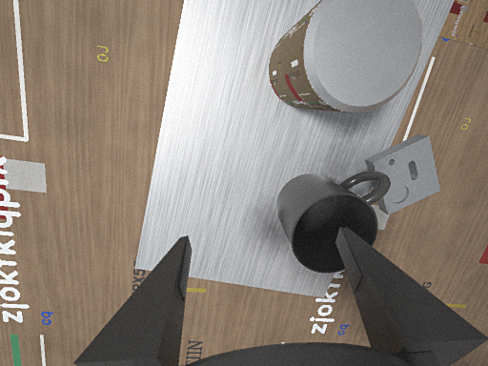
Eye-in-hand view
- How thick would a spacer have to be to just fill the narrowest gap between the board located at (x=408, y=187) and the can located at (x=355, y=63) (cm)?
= 8
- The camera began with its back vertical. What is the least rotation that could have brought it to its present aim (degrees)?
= 71
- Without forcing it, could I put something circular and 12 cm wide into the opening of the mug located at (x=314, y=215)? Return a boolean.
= False
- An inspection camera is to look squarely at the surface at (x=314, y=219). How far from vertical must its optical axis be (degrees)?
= 0
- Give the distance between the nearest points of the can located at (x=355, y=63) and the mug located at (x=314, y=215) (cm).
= 7
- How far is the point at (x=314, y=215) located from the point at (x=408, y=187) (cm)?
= 11
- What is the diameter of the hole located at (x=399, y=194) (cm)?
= 2
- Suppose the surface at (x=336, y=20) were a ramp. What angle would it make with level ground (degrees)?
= 0
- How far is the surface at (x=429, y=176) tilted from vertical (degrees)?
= 90
